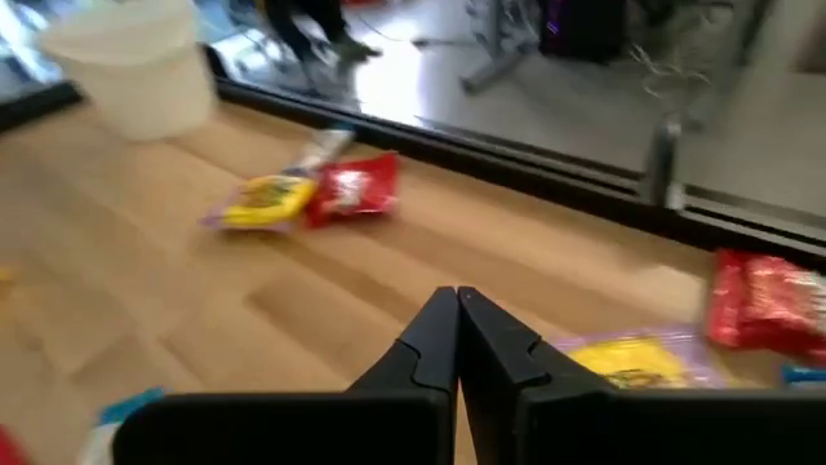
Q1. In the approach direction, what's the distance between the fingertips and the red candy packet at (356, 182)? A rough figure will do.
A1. 23cm

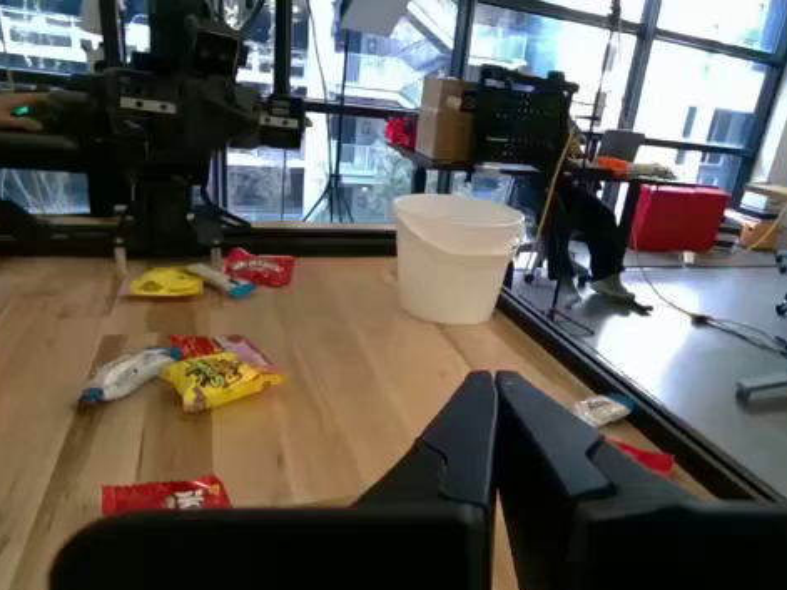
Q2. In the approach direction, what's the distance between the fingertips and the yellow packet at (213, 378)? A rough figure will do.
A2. 25cm

